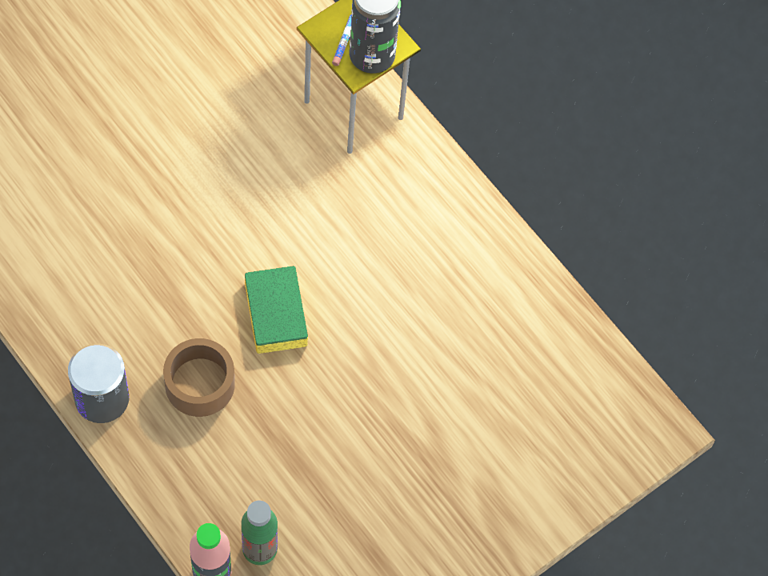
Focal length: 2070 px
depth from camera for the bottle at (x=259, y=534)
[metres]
2.64 m

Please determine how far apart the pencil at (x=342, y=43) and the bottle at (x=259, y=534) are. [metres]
0.69 m

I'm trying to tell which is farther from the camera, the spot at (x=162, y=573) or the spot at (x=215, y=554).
the spot at (x=162, y=573)

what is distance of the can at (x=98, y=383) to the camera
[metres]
2.72 m

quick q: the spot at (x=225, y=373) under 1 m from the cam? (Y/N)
N

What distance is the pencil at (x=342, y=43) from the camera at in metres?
2.84 m

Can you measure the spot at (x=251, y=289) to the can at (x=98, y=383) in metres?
0.27 m

